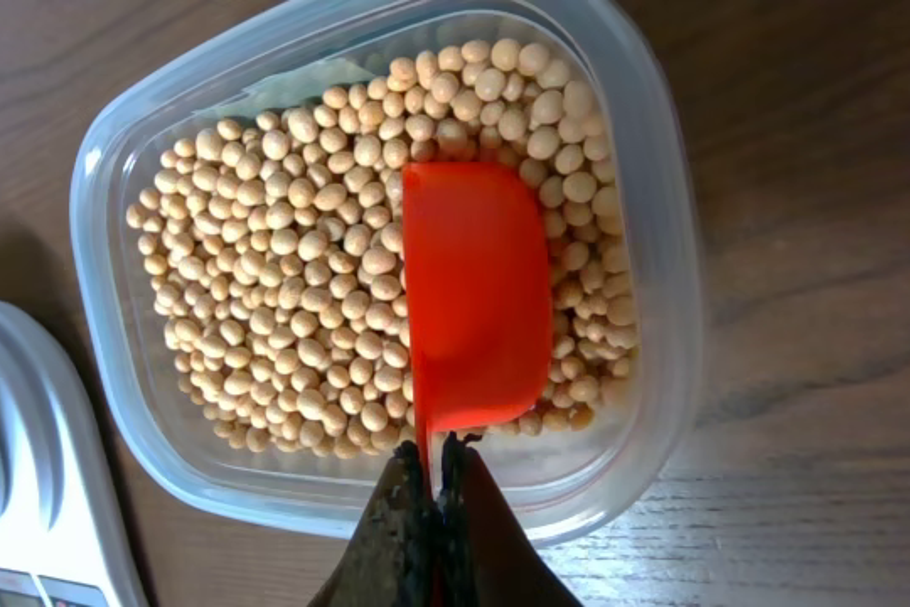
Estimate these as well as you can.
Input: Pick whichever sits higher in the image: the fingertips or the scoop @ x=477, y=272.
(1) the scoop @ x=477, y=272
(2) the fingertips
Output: 1
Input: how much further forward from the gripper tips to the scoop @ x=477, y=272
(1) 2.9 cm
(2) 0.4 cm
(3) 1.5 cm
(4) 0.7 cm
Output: 1
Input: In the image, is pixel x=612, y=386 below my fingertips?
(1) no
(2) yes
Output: 1
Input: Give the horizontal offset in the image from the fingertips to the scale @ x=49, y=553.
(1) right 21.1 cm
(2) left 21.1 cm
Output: 2
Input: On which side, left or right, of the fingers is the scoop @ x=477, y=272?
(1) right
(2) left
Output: 1
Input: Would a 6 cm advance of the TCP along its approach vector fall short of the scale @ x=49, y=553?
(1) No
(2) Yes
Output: 2
